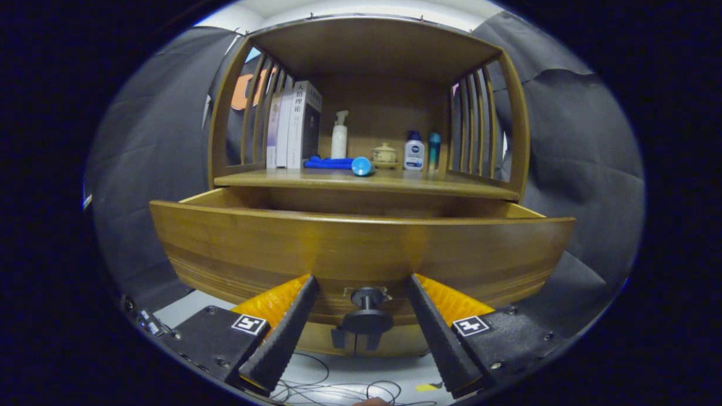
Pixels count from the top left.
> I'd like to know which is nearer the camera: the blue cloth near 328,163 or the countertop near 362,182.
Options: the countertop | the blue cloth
the countertop
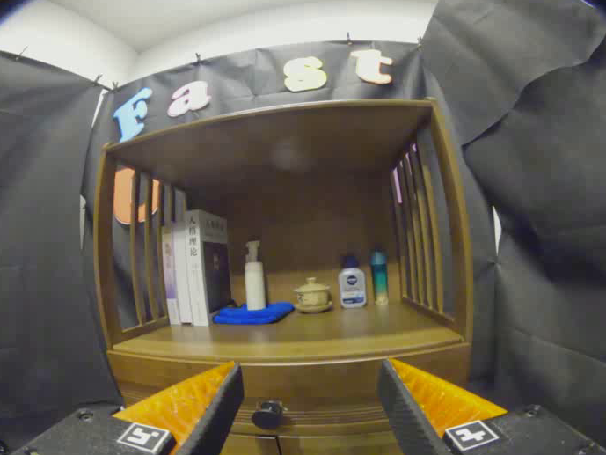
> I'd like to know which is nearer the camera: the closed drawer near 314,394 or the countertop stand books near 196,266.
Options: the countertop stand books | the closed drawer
the closed drawer
